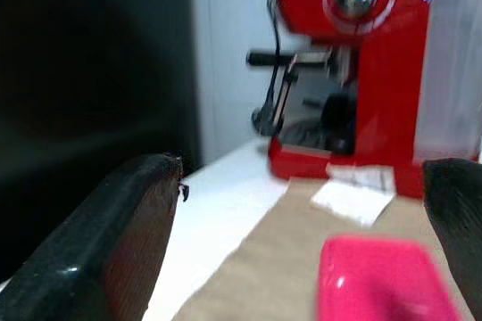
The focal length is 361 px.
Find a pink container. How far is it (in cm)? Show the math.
Location: (379, 301)
Opposite edges: (317, 292), (447, 292)
Size in the image = 447 - 317 = 130 px
Actual size ≈ 6.4 cm
Depth = focal length · actual size / size in the image = 361 · 6.4 / 130 = 17.8 cm
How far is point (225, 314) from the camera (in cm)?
24.6
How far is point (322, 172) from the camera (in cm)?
43.1
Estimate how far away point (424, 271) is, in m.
0.190
